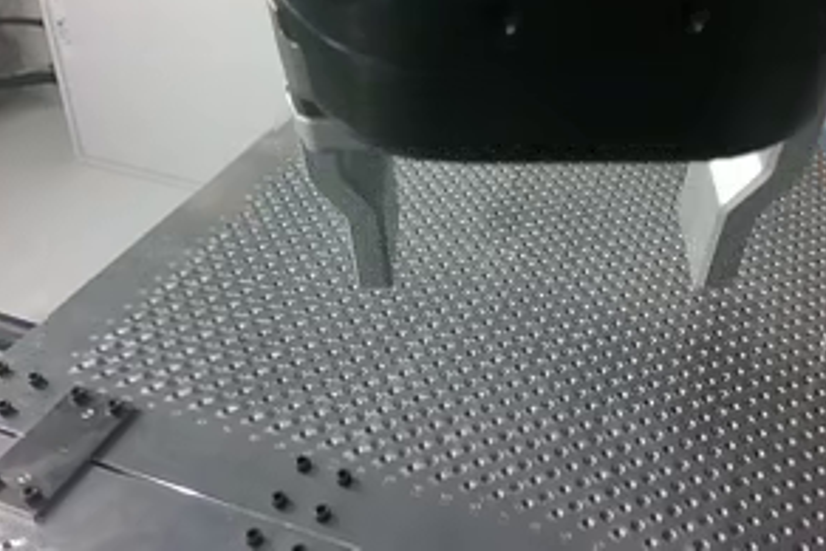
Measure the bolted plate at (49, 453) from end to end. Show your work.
Actual size: about 10.0 cm
Opposite edges: (1, 508), (109, 393)
Size in the image = sqrt((109 - 1)^2 + (508 - 393)^2) = 158 px
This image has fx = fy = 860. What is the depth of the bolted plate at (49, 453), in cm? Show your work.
Distance = focal length * actual size / size in the image = 860 * 10.0 / 158 = 54.4 cm
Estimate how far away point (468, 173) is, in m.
0.893
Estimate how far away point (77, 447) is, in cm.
56.5
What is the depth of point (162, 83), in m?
1.952
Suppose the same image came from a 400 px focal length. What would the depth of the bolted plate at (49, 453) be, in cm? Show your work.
Distance = focal length * actual size / size in the image = 400 * 10.0 / 158 = 25.3 cm
